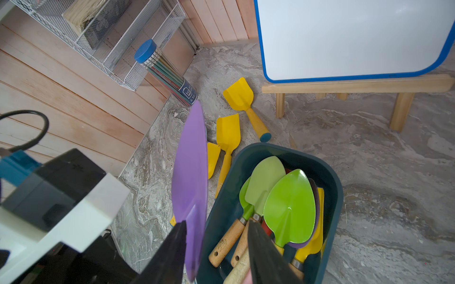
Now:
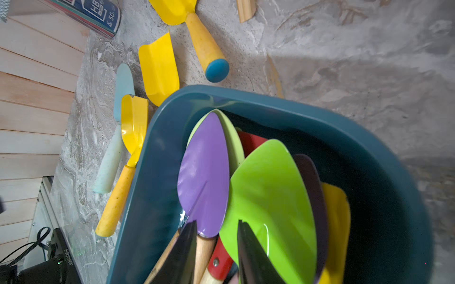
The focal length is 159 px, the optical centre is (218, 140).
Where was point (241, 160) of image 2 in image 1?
[279, 177]
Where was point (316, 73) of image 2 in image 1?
[312, 145]
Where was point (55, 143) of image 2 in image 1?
[115, 165]
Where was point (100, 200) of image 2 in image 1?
[162, 208]
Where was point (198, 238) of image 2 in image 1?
[253, 218]
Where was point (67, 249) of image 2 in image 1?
[117, 251]
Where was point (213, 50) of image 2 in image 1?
[264, 128]
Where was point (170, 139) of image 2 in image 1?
[242, 165]
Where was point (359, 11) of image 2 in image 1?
[329, 124]
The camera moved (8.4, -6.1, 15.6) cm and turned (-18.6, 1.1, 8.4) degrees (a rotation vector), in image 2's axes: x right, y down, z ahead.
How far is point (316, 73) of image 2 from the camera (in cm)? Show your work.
In image 1: (312, 145)
Lens distortion: small
Without the rotation = (312, 145) rotated by (18.6, -1.1, -8.4) degrees = (309, 78)
Disparity in x = 309 - 316 = -7 px, too small to triangulate
Depth by eye ~ 13.3 cm
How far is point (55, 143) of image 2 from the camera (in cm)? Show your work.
In image 1: (115, 165)
Lens distortion: small
Without the rotation = (115, 165) rotated by (18.6, -1.1, -8.4) degrees = (113, 128)
Disparity in x = 113 - 55 = 58 px
Pixels from centre = 113 - 218 = -105 px
Depth = (focal length * move right - pixels from centre * move ahead) / disparity = (159 * 8.4 - (-105) * 15.6) / 58 = (1335.6 - (-1638)) / 58 = 2973.6 / 58 = 51.3 cm
